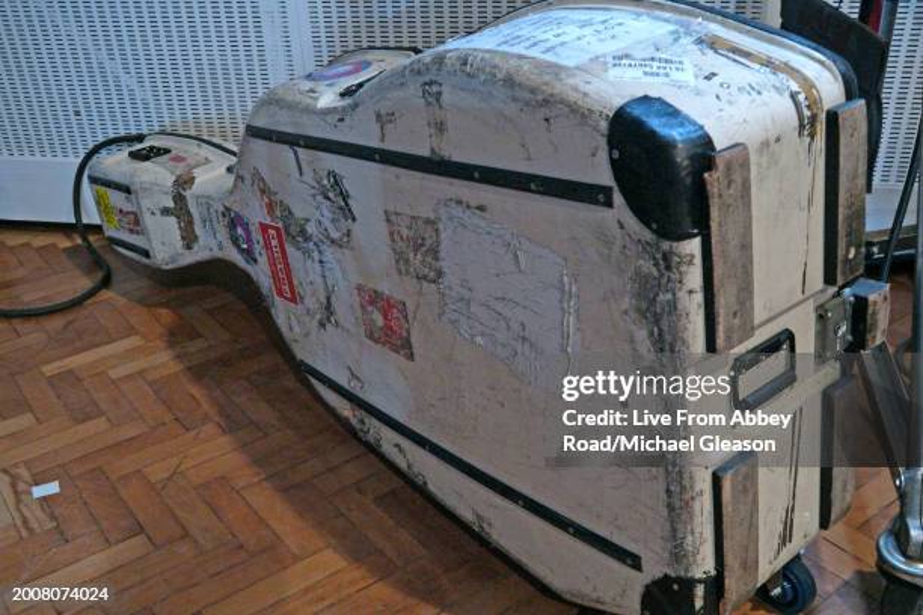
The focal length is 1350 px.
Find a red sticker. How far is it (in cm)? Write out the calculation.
Pixel: (278, 261)
Edges: (264, 222), (290, 302)
Size in the image = sqrt((290 - 264)^2 + (302 - 222)^2) = 84 px
Real size ≈ 18.6 cm
Depth = focal length * real size / size in the image = 1350 * 18.6 / 84 = 298.9 cm
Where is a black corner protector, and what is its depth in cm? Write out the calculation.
Pixel: (661, 166)
Edges: (640, 98), (685, 238)
Size in the image = sqrt((685 - 640)^2 + (238 - 98)^2) = 147 px
Real size ≈ 22.3 cm
Depth = focal length * real size / size in the image = 1350 * 22.3 / 147 = 204.8 cm
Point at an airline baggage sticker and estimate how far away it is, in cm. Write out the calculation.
Pixel: (567, 35)
Edges: (441, 47), (673, 26)
Size in the image = sqrt((673 - 441)^2 + (47 - 26)^2) = 233 px
Real size ≈ 39.4 cm
Depth = focal length * real size / size in the image = 1350 * 39.4 / 233 = 228.3 cm
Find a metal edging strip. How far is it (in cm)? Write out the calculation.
Pixel: (445, 168)
Edges: (246, 131), (611, 198)
Size in the image = sqrt((611 - 246)^2 + (198 - 131)^2) = 371 px
Real size ≈ 62.1 cm
Depth = focal length * real size / size in the image = 1350 * 62.1 / 371 = 226.0 cm
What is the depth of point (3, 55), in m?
4.11
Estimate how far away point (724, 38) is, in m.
2.26
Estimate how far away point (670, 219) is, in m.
2.04
